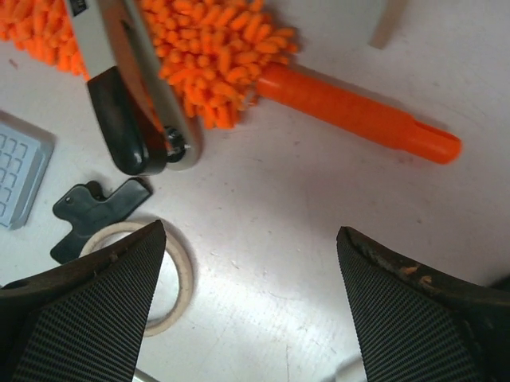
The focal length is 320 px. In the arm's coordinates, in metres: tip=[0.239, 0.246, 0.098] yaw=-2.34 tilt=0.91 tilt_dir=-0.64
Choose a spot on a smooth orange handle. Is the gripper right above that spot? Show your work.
Smooth orange handle: at (392, 127)
Going straight down, the gripper lands at: (271, 220)
Offset right in the image ~ 0.079 m
Offset up in the image ~ 0.062 m
Image right, in the arm's axes = (cos(yaw), sin(yaw)) = (cos(-2.34), sin(-2.34)) = (-0.696, -0.718)
Image up, in the arm's axes = (-sin(yaw), cos(yaw)) = (0.718, -0.696)
Move = offset right * image right + offset up * image up = 0.079 * (-0.696, -0.718) + 0.062 * (0.718, -0.696) = (-0.010, -0.100) m
Goal = tip + move = (0.239, 0.246) + (-0.010, -0.100) = (0.229, 0.146) m
Length of the move = sqrt((-0.010)**2 + (-0.100)**2) = 0.100 m
Lined up (within 0.02 m)? 0.100 >= 0.02, so no
